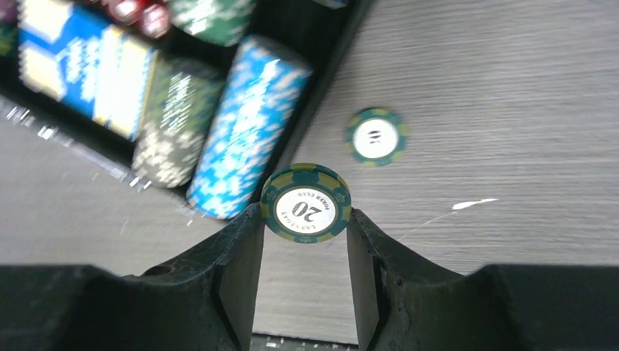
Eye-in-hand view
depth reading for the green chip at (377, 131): 20.7 cm.
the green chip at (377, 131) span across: 3.9 cm.
